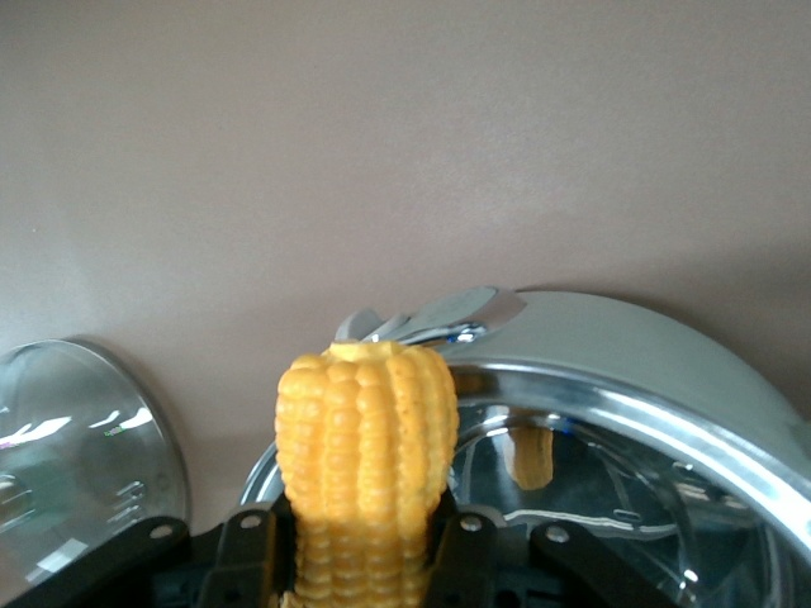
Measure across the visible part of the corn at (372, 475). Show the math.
Actual size ≈ 4.3 cm
Opposite edges: (281, 475), (446, 475)
Size in the image = 446 - 281 = 165 px
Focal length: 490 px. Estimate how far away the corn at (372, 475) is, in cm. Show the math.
Distance from the camera = focal length × actual size / size in the image = 490 × 4.3 / 165 = 12.8 cm
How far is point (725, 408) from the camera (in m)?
0.144
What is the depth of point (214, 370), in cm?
37.4
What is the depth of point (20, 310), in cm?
45.0
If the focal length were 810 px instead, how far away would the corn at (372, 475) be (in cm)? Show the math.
Distance from the camera = focal length × actual size / size in the image = 810 × 4.3 / 165 = 21.1 cm
